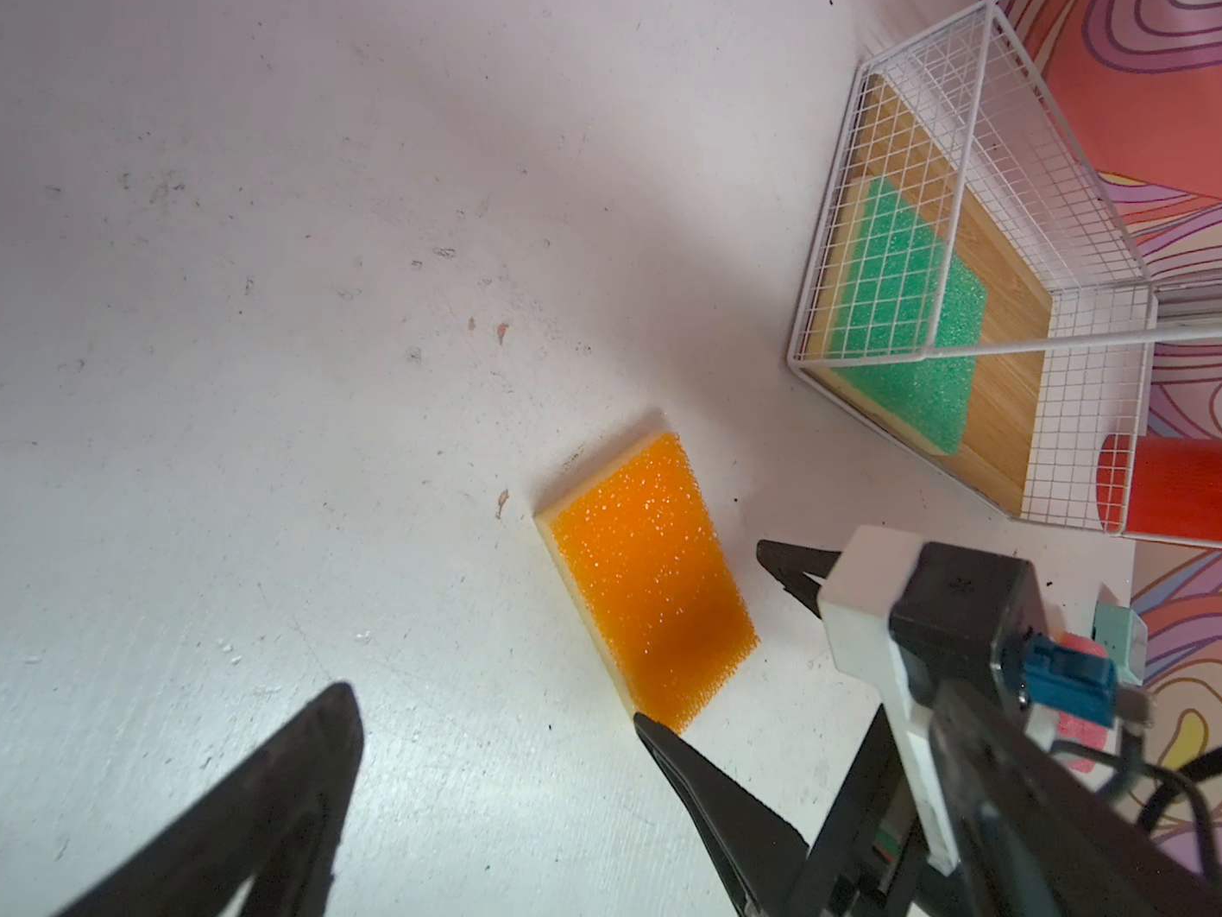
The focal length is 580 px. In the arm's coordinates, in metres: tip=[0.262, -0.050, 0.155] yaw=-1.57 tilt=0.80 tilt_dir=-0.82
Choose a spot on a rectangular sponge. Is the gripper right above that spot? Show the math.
Rectangular sponge: at (631, 537)
Spot straight below the gripper: (406, 553)
Gap right in the image ≈ 0.091 m
Gap up in the image ≈ -0.004 m
Image right, in the arm's axes = (cos(yaw), sin(yaw)) = (cos(-1.57), sin(-1.57)) = (0.001, -1.000)
Image up, in the arm's axes = (-sin(yaw), cos(yaw)) = (1.000, 0.001)
Move = gap right × image right + gap up × image up = 0.091 × (0.001, -1.000) + (-0.004) × (1.000, 0.001) = (-0.004, -0.091) m
Goal = tip + move = (0.262, -0.050) + (-0.004, -0.091) = (0.258, -0.141) m
Distance to move = √((-0.004)² + (-0.091)²) = 0.091 m
Lined up (within 0.02 m)? 0.091 ≥ 0.02, so no
